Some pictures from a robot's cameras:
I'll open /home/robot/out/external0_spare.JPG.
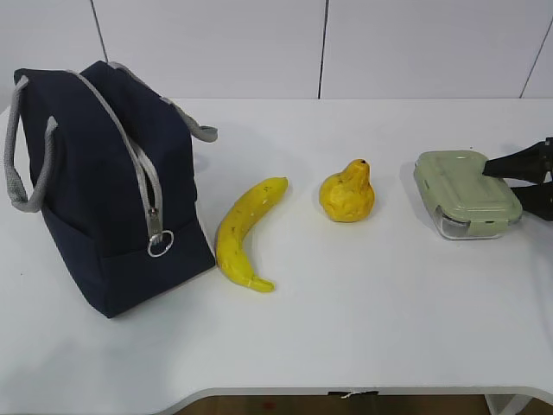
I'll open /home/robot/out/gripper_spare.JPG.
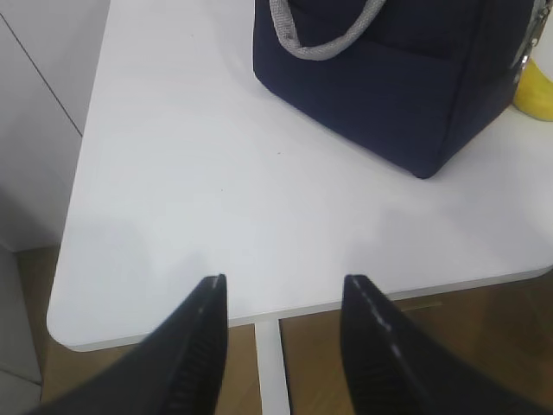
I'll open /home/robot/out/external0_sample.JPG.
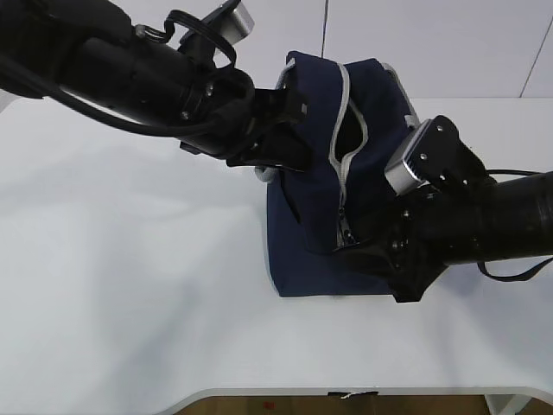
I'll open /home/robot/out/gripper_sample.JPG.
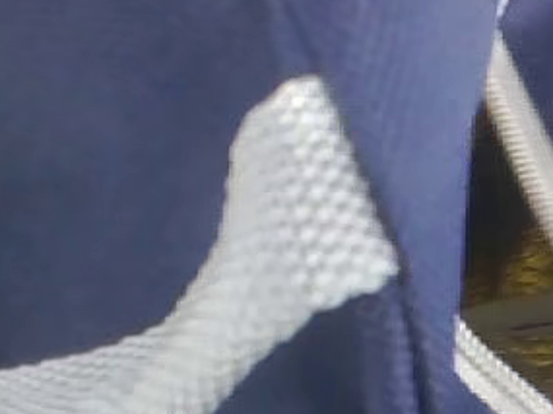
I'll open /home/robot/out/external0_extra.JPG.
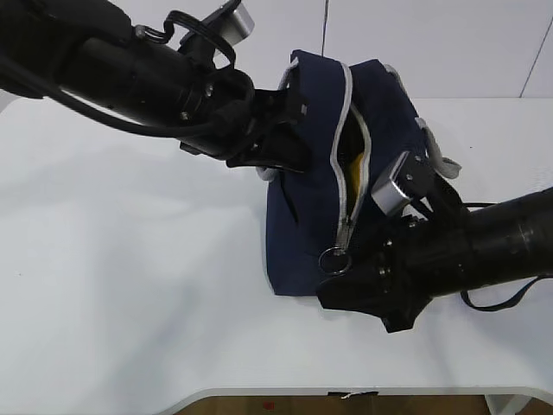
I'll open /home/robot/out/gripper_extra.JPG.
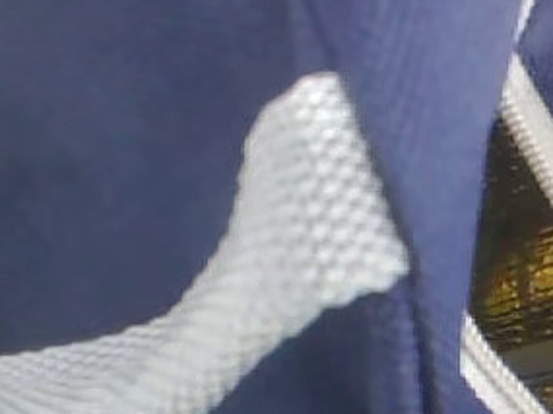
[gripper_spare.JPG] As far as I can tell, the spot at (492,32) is 26 cm from the camera.
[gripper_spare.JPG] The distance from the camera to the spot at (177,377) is 7 cm.
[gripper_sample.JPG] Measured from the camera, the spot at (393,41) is 9 cm away.
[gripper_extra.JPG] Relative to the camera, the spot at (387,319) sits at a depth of 9 cm.
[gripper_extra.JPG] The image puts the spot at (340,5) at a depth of 8 cm.
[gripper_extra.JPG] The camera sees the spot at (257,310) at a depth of 9 cm.
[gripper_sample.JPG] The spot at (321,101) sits 9 cm from the camera.
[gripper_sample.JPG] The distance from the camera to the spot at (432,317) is 9 cm.
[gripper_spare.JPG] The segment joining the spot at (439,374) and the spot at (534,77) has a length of 38 cm.
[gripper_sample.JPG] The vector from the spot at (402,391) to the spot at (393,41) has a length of 3 cm.
